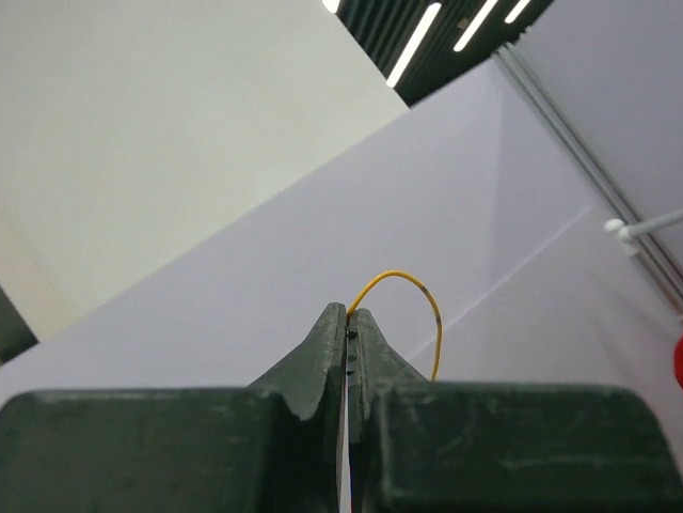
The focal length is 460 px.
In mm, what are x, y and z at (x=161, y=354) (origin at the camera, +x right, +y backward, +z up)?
(-264, -683, -144)

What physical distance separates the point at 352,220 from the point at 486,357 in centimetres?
33.0

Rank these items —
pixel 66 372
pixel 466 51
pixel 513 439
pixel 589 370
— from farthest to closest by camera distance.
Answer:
pixel 466 51 > pixel 589 370 > pixel 66 372 > pixel 513 439

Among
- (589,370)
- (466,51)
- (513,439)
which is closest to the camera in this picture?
(513,439)

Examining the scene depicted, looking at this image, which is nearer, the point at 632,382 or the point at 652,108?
the point at 652,108

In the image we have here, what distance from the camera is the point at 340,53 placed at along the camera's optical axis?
96.7cm

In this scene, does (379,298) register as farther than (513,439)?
Yes

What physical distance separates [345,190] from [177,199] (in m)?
0.295

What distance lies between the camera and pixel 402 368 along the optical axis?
3.63 inches

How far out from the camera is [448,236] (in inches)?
32.69

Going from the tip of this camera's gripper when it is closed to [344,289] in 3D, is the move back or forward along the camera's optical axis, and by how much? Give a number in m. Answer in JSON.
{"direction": "forward", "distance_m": 0.617}

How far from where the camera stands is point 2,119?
787 millimetres

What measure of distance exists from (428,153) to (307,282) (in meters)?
0.339

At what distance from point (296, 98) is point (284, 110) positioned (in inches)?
1.46

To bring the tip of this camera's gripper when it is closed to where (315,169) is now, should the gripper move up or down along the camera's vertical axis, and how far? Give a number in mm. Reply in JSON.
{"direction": "up", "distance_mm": 171}

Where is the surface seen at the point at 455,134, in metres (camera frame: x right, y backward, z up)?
(0.220, -0.886, 0.236)

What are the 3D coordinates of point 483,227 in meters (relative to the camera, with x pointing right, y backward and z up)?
(0.265, -0.850, 0.055)

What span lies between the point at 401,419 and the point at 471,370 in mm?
797

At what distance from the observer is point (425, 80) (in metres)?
4.230

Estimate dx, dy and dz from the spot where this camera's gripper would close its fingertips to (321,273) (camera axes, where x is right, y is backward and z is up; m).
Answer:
(-0.033, -0.616, -0.008)

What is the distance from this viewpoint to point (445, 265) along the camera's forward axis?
0.816 metres

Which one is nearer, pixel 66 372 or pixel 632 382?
pixel 66 372

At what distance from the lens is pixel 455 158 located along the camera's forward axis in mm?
872

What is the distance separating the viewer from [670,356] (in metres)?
0.870

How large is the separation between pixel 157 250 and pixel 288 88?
0.407m

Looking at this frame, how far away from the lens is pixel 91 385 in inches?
25.68

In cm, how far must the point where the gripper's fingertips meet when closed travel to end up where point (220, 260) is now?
61.7
